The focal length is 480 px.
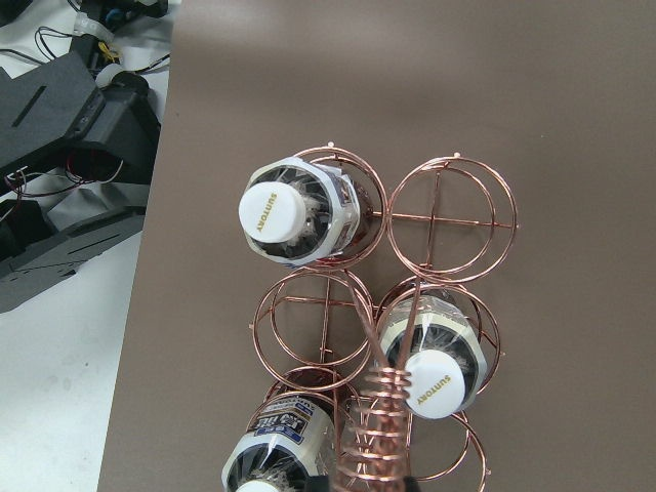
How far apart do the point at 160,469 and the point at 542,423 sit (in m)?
0.369

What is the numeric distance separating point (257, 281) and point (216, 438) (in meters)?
0.160

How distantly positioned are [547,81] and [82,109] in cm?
41.4

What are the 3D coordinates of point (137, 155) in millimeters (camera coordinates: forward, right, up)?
(464, -186, 91)

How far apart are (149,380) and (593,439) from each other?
0.422m

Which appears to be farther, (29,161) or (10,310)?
(10,310)

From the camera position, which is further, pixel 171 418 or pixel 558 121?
pixel 171 418

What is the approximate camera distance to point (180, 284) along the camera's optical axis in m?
0.458

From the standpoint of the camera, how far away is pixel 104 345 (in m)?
0.567

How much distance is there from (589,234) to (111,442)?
49.6 centimetres

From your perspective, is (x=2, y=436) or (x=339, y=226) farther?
(x=2, y=436)

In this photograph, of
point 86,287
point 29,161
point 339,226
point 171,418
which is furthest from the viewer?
point 86,287

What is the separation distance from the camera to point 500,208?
1.412 ft

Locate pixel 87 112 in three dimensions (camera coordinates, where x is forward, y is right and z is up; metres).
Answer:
(0.428, -0.216, 0.123)

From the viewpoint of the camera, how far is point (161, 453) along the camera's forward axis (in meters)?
0.469

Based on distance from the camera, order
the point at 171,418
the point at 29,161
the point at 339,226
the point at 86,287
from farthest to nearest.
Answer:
the point at 86,287 > the point at 171,418 > the point at 29,161 > the point at 339,226

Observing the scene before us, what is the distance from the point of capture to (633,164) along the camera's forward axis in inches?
16.48

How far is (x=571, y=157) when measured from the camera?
1.386 feet

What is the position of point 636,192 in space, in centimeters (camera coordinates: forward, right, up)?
(42.0, 27.1, 5.0)

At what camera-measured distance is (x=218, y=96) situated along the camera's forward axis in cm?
44.4

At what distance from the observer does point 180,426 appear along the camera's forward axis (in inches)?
18.35

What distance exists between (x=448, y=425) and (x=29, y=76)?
52.0 centimetres

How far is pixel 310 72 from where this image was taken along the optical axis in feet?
1.431
